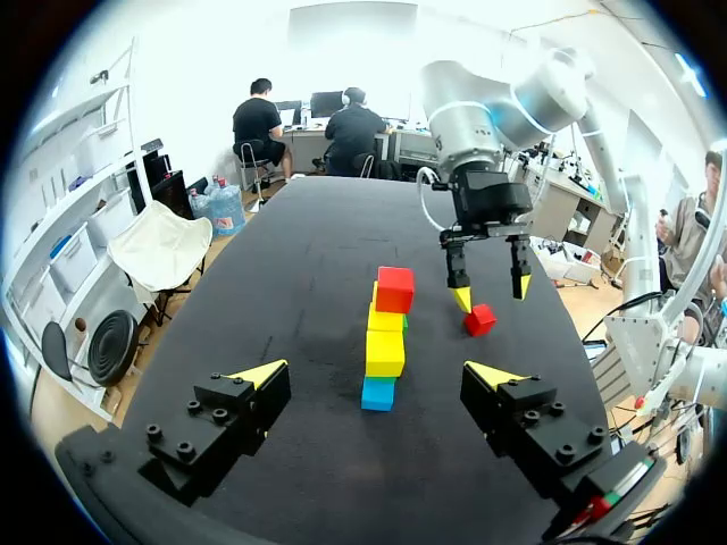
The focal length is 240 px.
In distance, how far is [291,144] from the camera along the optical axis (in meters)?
2.37

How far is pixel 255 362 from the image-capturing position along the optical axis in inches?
9.97

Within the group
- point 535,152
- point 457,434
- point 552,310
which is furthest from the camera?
point 535,152

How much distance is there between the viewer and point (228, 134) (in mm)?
1980

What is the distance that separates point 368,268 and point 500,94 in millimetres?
344

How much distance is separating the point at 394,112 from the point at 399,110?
6.1 cm

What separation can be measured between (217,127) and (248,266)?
2559mm

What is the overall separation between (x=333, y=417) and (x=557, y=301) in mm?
437

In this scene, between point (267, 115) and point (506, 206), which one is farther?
point (267, 115)

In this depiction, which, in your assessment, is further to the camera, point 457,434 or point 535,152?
point 535,152

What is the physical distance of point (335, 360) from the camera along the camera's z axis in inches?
10.61

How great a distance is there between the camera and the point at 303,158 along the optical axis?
249.4cm

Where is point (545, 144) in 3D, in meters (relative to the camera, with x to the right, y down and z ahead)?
(1.518, -1.181, 1.469)

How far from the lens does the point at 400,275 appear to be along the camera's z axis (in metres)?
0.21

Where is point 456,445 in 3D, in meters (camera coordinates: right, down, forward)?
(0.085, 0.176, 0.195)

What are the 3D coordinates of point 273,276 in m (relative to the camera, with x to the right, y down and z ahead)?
(-0.166, -0.002, 0.369)

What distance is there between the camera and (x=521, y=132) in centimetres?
24.4

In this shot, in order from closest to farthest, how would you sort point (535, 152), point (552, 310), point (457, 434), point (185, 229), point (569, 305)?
point (457, 434), point (552, 310), point (185, 229), point (569, 305), point (535, 152)

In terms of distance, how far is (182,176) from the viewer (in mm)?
1166

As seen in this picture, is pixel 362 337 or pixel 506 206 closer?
pixel 506 206

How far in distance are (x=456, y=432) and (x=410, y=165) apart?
107.70 inches

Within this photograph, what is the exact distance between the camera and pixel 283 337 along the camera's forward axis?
0.29m

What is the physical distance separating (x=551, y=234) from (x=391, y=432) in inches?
85.53
